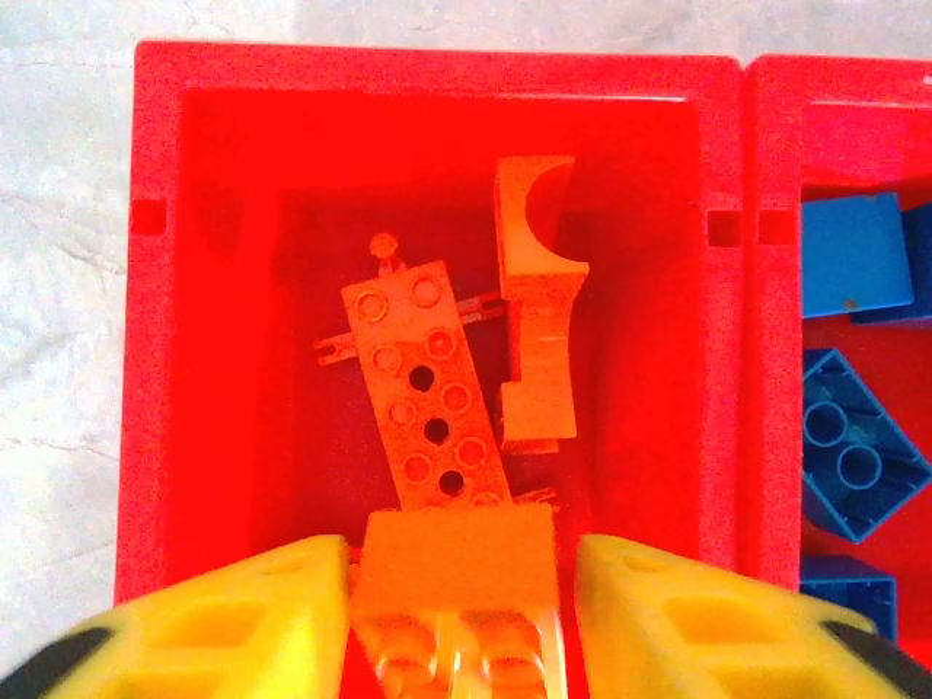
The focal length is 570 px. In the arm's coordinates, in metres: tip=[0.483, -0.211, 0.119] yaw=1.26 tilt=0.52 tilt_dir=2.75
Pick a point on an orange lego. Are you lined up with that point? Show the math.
Orange lego: at (455, 600)
Spot straight below the gripper: (462, 567)
Offset right in the image ≈ -0.002 m
Offset up in the image ≈ -0.002 m
Image right, in the arm's axes = (cos(yaw), sin(yaw)) = (cos(1.26), sin(1.26)) = (0.306, 0.952)
Image up, in the arm's axes = (-sin(yaw), cos(yaw)) = (-0.952, 0.306)
Move = offset right × image right + offset up × image up = -0.002 × (0.306, 0.952) + (-0.002) × (-0.952, 0.306) = (0.001, -0.003) m
Target = tip + move = (0.483, -0.211) + (0.001, -0.003) = (0.484, -0.214) m
Length of the move = √(0.001² + (-0.003)²) = 0.003 m
Lined up (within 0.02 m)? 0.003 < 0.02, so yes
